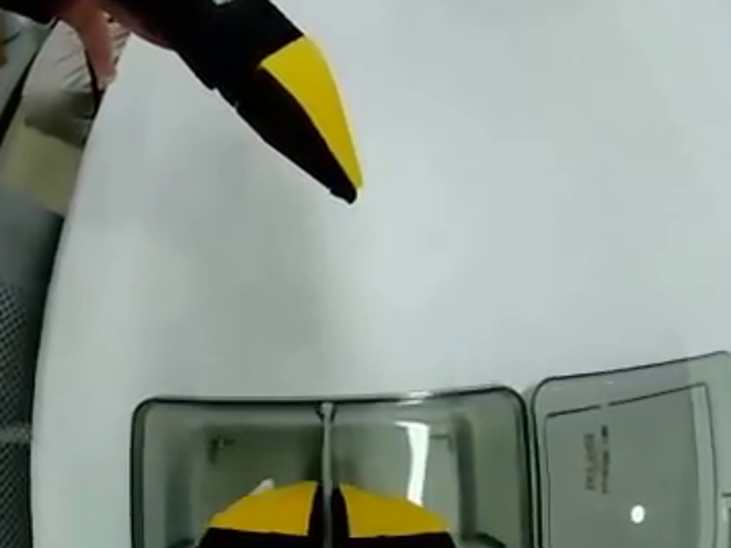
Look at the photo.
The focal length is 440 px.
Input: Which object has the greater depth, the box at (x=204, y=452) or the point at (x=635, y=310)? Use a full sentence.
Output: In this photo, of the box at (x=204, y=452) and the point at (x=635, y=310), the more distant one is the point at (x=635, y=310).
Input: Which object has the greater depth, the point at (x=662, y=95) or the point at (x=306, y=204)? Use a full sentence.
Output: In this photo, of the point at (x=662, y=95) and the point at (x=306, y=204), the more distant one is the point at (x=662, y=95).
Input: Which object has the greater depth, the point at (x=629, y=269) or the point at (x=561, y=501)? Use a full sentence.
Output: In this photo, of the point at (x=629, y=269) and the point at (x=561, y=501), the more distant one is the point at (x=629, y=269).
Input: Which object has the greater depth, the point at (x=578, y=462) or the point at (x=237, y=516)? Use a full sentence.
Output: In this photo, of the point at (x=578, y=462) and the point at (x=237, y=516), the more distant one is the point at (x=578, y=462).
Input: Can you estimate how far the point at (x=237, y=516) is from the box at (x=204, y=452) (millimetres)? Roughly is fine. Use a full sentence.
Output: The direct distance between the box at (x=204, y=452) and the point at (x=237, y=516) works out to 74 mm.
